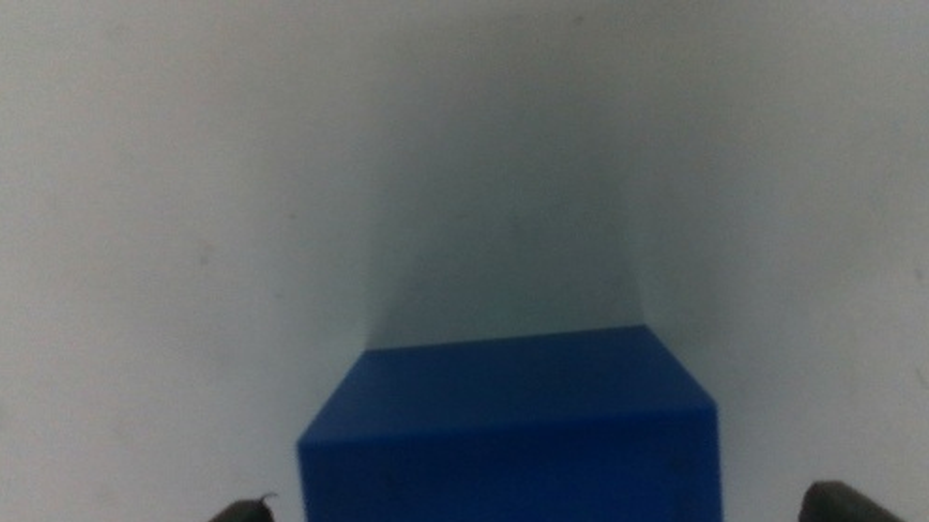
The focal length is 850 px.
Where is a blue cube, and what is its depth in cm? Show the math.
Location: (513, 507)
Edge pixels: (306, 521), (720, 498)
Size in pixels = √((720 − 306)² + (521 − 498)²) = 415 px
Actual size ≈ 5.3 cm
Depth = focal length × actual size ÷ size in pixels = 850 × 5.3 ÷ 415 = 10.9 cm
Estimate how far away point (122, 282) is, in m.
0.148
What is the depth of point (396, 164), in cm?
14.5
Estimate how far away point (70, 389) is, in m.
0.151
